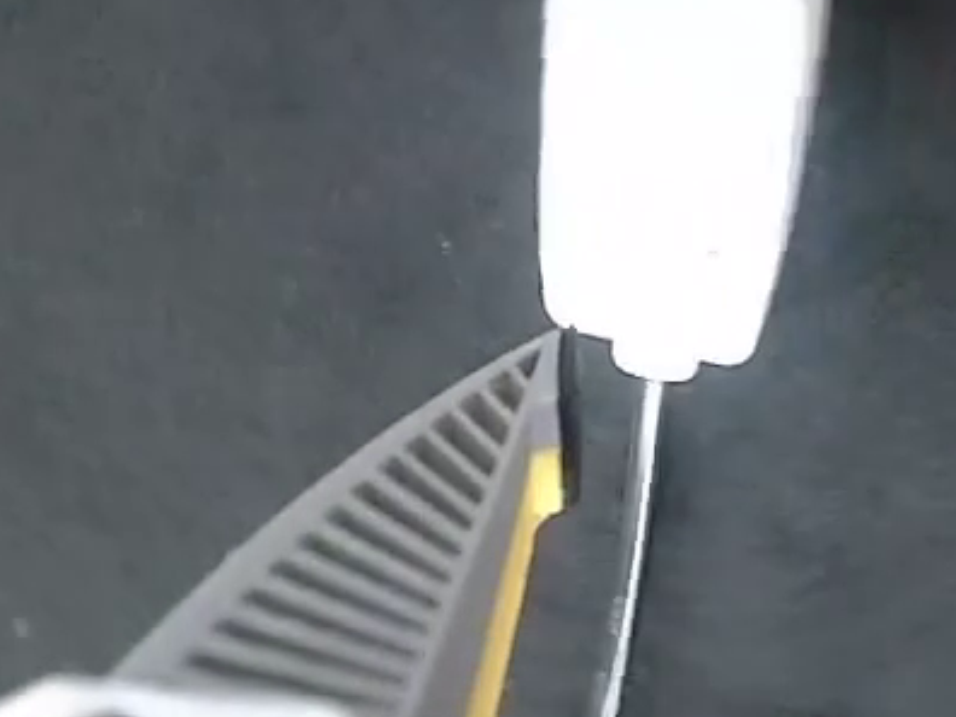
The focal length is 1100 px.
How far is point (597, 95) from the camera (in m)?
0.133
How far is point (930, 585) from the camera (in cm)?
16.4
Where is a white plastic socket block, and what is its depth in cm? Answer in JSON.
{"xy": [684, 54], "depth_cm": 12.7}
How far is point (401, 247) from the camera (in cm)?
17.3
